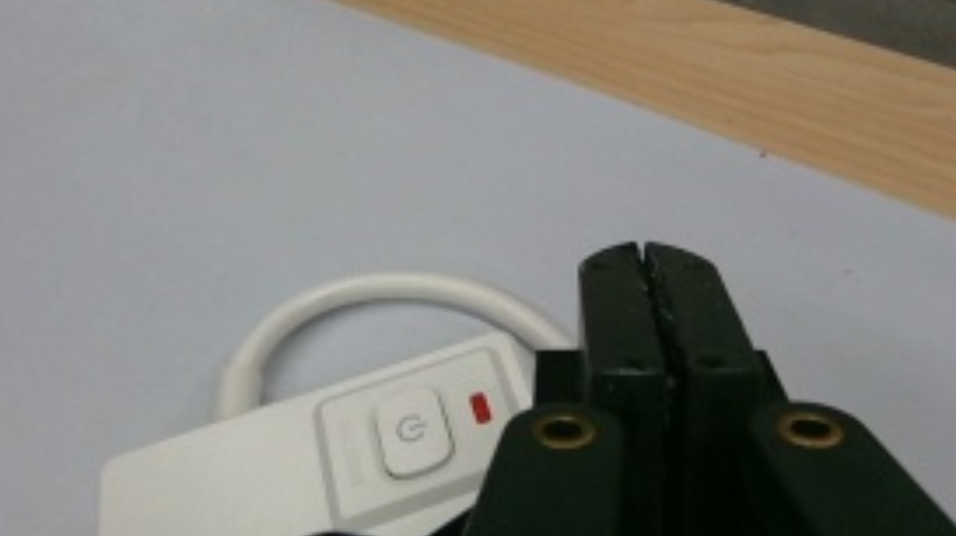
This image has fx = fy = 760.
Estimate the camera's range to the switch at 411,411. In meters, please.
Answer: 0.148m
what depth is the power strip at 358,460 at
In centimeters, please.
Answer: 14.3cm
